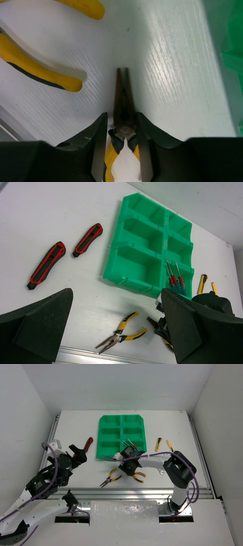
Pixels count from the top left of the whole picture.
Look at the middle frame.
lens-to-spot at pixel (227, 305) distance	11.4 inches
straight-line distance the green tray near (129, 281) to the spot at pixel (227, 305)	9.4 inches
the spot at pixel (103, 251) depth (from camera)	19.8 inches
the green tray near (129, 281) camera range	16.9 inches
